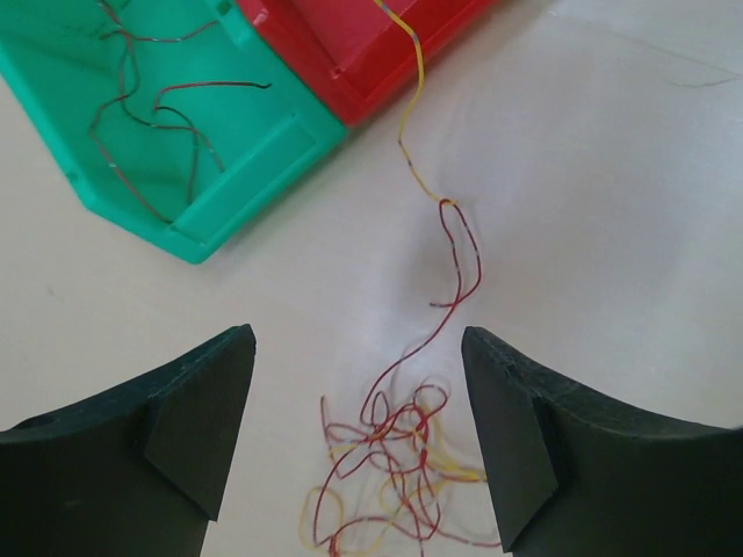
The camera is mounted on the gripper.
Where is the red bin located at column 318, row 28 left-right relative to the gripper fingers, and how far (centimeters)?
2.5 to the left

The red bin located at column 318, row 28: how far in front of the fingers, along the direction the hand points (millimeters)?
190

